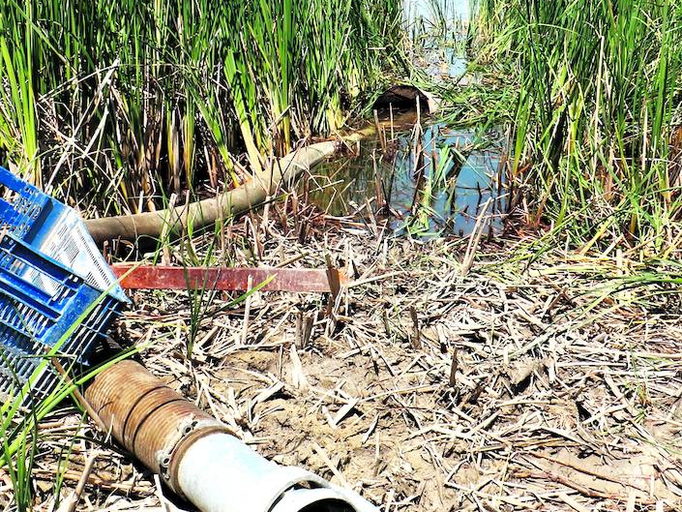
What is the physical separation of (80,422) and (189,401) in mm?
278

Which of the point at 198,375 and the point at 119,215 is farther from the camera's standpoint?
the point at 119,215

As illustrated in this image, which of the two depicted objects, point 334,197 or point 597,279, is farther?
point 334,197

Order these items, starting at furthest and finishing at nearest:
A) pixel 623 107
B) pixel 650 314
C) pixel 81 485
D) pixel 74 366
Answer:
pixel 623 107
pixel 650 314
pixel 74 366
pixel 81 485

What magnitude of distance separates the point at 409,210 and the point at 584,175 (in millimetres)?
819

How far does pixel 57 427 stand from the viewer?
2.43 m

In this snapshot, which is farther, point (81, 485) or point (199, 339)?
point (199, 339)

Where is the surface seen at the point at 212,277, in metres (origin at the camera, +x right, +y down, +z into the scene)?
(-0.40, 0.07, 3.06)

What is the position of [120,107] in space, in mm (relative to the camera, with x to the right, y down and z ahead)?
(-827, -555, 3670)

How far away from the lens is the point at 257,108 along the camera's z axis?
15.7 feet

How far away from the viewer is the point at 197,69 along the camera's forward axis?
4.08m

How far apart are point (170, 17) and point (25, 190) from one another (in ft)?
4.51

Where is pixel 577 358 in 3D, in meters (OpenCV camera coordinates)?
(0.68, 0.30, 2.91)

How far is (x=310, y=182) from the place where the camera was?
4791mm

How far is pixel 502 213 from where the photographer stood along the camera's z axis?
431 centimetres

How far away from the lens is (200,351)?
2.90 meters

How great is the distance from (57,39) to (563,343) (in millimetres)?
1965

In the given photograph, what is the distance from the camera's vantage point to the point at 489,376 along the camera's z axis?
2.78 meters

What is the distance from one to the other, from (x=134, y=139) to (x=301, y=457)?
175cm

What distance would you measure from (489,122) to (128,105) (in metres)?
2.59

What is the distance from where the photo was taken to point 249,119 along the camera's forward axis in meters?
4.69

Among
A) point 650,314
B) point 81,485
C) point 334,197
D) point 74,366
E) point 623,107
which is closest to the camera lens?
point 81,485

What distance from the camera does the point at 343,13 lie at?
5780mm
